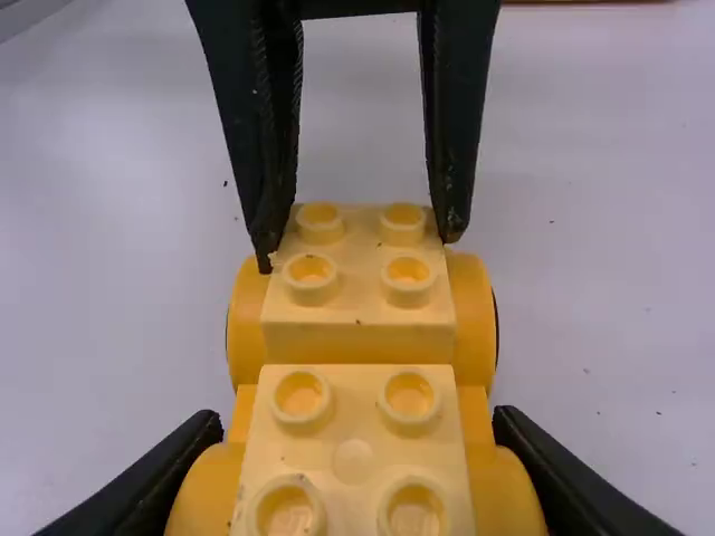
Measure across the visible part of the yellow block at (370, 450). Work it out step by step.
Real span ≈ 3.2 cm
Edge pixels: (246, 450), (464, 450)
Span in pixels = 464 − 246 = 218 px
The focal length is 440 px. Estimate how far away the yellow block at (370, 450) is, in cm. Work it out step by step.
Distance from the camera = focal length × real span ÷ span in pixels = 440 × 3.2 ÷ 218 = 6.5 cm
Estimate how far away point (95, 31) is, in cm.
31.4
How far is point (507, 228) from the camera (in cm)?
15.5
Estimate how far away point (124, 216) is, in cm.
16.8
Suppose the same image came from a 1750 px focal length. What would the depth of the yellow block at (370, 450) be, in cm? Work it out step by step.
Distance from the camera = focal length × real span ÷ span in pixels = 1750 × 3.2 ÷ 218 = 25.7 cm
